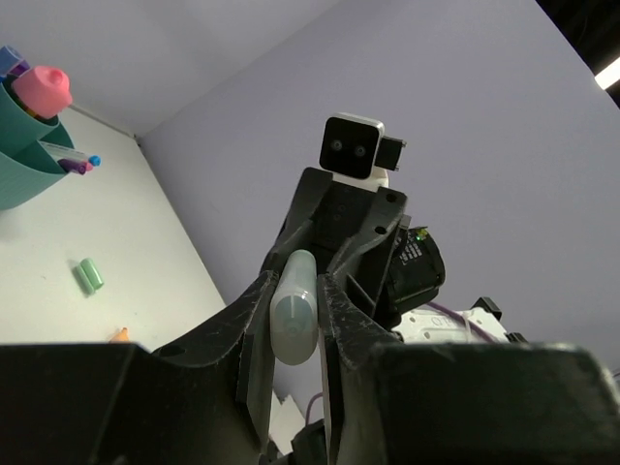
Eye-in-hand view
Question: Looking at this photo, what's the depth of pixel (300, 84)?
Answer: 901 mm from the camera.

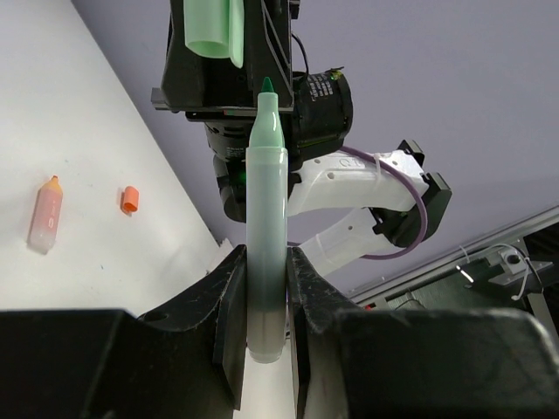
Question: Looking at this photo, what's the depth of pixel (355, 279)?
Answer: 926 mm from the camera.

